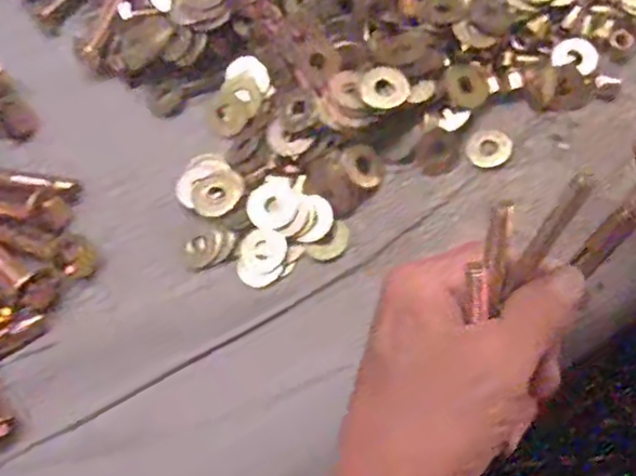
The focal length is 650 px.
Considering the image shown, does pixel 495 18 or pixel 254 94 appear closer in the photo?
pixel 495 18

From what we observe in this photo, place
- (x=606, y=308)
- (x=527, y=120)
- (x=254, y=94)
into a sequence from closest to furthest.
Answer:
1. (x=606, y=308)
2. (x=527, y=120)
3. (x=254, y=94)

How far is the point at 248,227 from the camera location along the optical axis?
0.979ft

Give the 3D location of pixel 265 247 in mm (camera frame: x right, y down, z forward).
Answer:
(-20, 4, 296)

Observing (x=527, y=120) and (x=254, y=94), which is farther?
(x=254, y=94)

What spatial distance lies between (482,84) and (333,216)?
92mm

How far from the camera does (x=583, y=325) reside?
264 mm

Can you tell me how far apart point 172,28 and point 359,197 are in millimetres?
121

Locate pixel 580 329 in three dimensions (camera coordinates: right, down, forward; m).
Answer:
(0.115, 0.040, 0.265)

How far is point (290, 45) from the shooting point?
0.30 m

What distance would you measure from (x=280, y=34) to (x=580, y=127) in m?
0.14

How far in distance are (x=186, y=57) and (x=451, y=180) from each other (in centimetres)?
13.9

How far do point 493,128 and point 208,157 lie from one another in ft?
0.44

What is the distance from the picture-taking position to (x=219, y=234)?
30.3cm

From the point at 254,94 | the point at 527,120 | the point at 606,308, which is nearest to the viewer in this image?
the point at 606,308

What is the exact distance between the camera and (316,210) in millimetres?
295

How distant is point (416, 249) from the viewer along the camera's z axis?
289 millimetres

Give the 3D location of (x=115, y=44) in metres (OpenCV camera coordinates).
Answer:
(-0.092, -0.092, 0.345)

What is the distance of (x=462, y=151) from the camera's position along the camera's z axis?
29.0cm

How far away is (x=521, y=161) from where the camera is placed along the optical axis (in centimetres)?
28.4

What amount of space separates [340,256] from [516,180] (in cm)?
8.7

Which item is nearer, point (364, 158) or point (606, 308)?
point (606, 308)

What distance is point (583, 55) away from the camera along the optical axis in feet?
0.93
